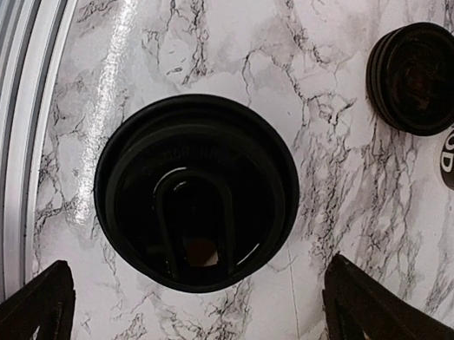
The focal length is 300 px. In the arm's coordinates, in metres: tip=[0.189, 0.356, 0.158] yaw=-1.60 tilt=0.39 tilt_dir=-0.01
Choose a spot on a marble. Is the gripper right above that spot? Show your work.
Marble: at (265, 16)
Spot straight below the gripper: (200, 254)
Gap right in the image ≈ 0.055 m
Gap up in the image ≈ 0.134 m
Image right, in the arm's axes = (cos(yaw), sin(yaw)) = (cos(-1.60), sin(-1.60)) = (-0.029, -1.000)
Image up, in the arm's axes = (-sin(yaw), cos(yaw)) = (1.000, -0.029)
Move = gap right × image right + gap up × image up = 0.055 × (-0.029, -1.000) + 0.134 × (1.000, -0.029) = (0.132, -0.059) m
Goal = tip + move = (0.189, 0.356) + (0.132, -0.059) = (0.321, 0.297) m
Length of the move = √(0.132² + (-0.059)²) = 0.145 m
Lined up (within 0.02 m)? 0.145 ≥ 0.02, so no
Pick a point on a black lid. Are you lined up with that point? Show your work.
Black lid: at (197, 184)
Spot straight below the gripper: (200, 254)
Gap right in the image ≈ 0.000 m
Gap up in the image ≈ 0.030 m
Image right, in the arm's axes = (cos(yaw), sin(yaw)) = (cos(-1.60), sin(-1.60)) = (-0.029, -1.000)
Image up, in the arm's axes = (-sin(yaw), cos(yaw)) = (1.000, -0.029)
Move = gap right × image right + gap up × image up = 0.000 × (-0.029, -1.000) + 0.030 × (1.000, -0.029) = (0.030, -0.001) m
Goal = tip + move = (0.189, 0.356) + (0.030, -0.001) = (0.219, 0.355) m
Length of the move = √(0.030² + (-0.001)²) = 0.030 m
Lined up (within 0.02 m)? 0.030 ≥ 0.02, so no
